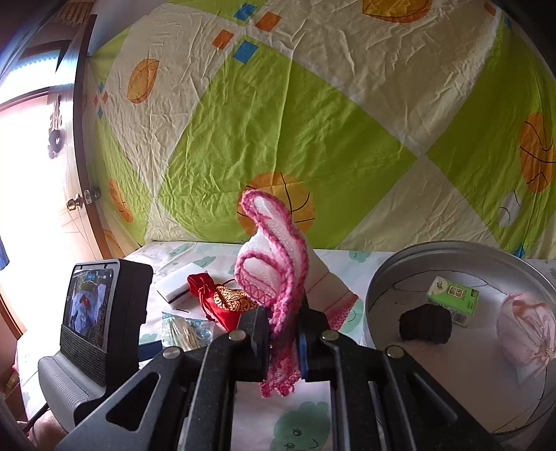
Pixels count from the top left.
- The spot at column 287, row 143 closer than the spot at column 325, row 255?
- Yep
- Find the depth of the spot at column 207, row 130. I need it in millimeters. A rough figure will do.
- 340 mm
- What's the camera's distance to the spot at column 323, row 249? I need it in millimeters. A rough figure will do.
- 394 mm
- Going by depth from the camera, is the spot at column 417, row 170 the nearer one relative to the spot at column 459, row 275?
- Nope
